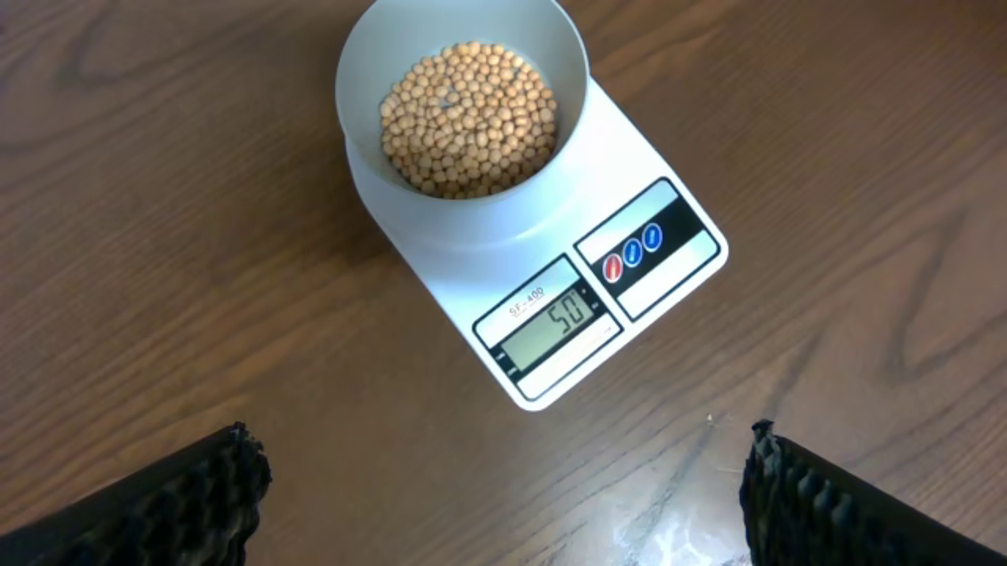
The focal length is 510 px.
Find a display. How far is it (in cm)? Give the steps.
Location: (568, 313)
Edges: (511, 358), (585, 301)
Size in the image = √((585 - 511)² + (358 - 301)²) = 93 px
Actual size ≈ 5.2 cm
Distance from the camera = focal length × actual size / size in the image = 510 × 5.2 / 93 = 28.5 cm
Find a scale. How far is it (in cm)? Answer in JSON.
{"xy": [554, 261], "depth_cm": 28.7}
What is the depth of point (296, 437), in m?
0.30
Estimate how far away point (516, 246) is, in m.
0.28
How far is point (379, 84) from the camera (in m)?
0.27
